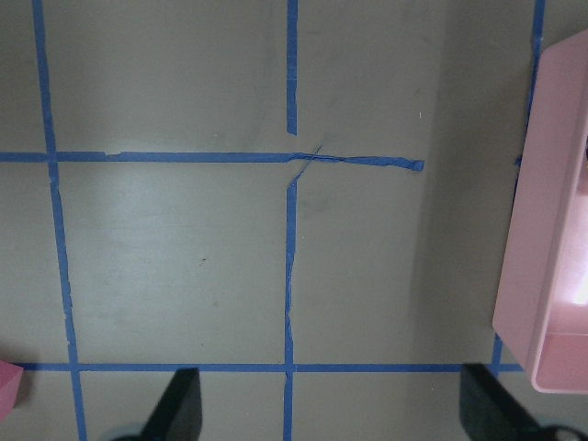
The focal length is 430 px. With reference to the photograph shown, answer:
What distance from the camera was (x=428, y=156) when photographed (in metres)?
0.434

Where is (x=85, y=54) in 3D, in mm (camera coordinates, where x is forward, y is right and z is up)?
(411, -202, 162)

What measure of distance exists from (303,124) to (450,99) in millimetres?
148

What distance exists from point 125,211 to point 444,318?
0.362 meters

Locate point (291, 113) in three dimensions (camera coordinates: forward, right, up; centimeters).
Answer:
(42.4, -0.3, 10.8)

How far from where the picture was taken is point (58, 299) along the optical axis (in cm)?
46.2

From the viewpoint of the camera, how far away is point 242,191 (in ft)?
1.443

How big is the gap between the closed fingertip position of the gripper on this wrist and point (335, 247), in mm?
296

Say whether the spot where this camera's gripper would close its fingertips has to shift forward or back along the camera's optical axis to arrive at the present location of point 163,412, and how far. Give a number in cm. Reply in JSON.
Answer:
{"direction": "back", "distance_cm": 4.4}

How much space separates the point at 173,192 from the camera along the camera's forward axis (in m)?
0.439

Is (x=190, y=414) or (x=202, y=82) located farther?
(x=202, y=82)

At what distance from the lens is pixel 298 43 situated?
41.0 cm

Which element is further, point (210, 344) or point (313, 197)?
point (210, 344)

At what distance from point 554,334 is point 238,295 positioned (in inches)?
13.85

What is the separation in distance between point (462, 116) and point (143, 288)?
0.377 metres

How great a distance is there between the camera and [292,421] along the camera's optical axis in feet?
1.624

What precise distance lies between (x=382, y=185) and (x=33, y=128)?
0.356 m

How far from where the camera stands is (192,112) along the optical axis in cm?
42.3

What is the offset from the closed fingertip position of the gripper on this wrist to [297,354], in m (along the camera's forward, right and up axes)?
(0.317, -0.010, -0.090)

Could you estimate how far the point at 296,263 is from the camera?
0.456m

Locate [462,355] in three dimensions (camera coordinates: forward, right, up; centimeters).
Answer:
(48.0, 18.9, -15.0)

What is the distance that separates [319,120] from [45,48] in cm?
27.3

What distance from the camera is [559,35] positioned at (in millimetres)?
411

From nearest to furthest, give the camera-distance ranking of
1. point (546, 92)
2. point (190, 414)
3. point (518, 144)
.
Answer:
point (190, 414), point (546, 92), point (518, 144)

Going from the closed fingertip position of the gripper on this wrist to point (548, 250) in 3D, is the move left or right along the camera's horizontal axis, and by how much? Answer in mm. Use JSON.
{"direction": "right", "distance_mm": 207}

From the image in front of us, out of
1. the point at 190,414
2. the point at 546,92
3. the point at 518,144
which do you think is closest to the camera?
the point at 190,414

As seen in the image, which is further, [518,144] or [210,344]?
[210,344]
